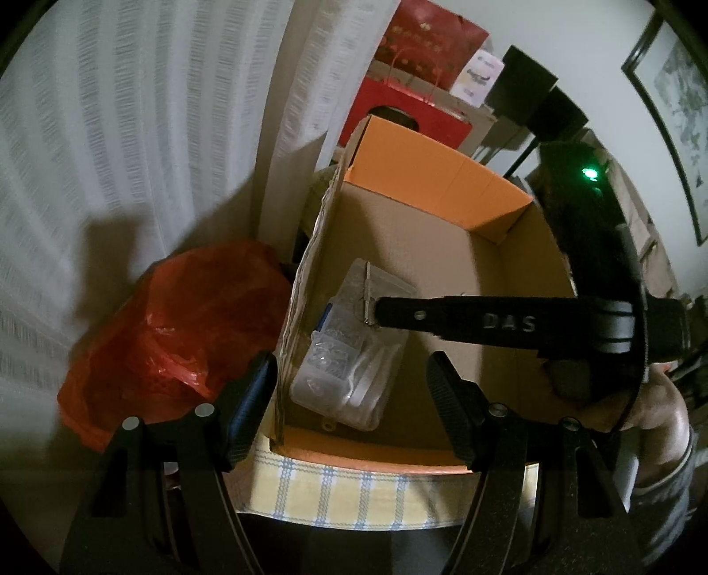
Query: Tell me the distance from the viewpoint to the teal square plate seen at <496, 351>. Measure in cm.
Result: Not in frame.
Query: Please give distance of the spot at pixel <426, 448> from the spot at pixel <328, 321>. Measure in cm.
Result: 13.0
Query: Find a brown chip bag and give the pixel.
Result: Not in the image.
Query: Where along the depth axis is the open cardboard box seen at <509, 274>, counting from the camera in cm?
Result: 31.5
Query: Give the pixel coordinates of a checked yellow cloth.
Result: <354, 491>
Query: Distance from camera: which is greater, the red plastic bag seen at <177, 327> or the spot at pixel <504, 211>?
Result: spot at pixel <504, 211>
